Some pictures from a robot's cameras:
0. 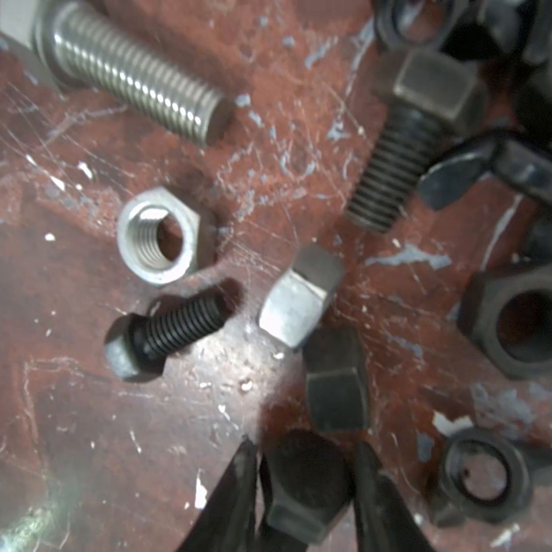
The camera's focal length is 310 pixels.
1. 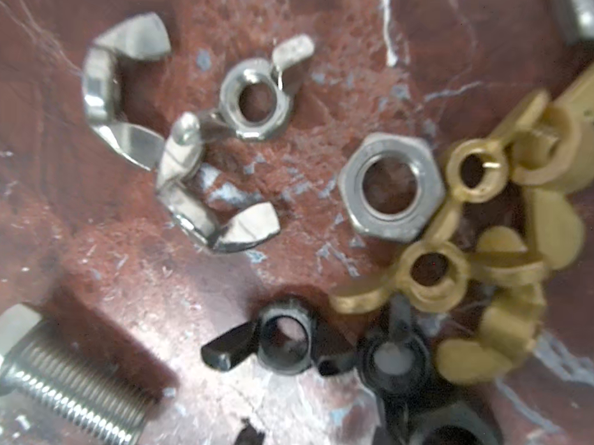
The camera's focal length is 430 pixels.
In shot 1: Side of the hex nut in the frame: right.
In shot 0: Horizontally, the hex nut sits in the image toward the left.
